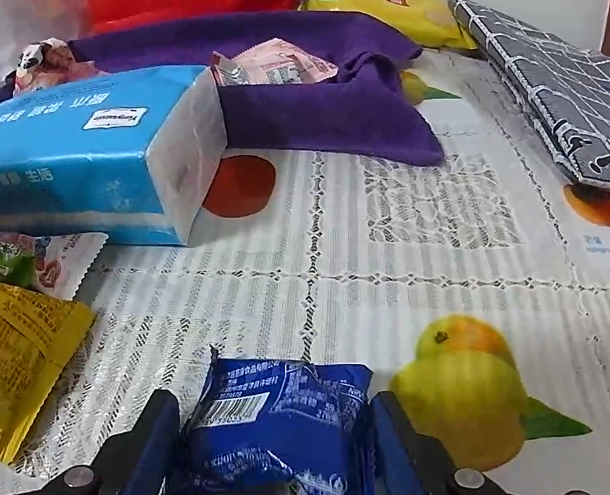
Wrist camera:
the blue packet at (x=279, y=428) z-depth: 8.7 cm
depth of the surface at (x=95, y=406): 12.0 cm
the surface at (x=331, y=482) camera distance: 7.6 cm
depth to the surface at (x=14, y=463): 9.9 cm
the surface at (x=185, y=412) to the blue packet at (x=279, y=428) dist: 4.7 cm
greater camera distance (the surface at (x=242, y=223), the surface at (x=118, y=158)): the surface at (x=242, y=223)
